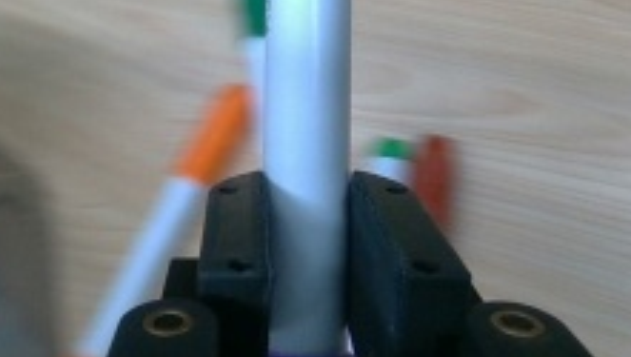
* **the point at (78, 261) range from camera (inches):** 10.3
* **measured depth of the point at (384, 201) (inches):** 3.7
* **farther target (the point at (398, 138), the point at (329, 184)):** point at (398, 138)
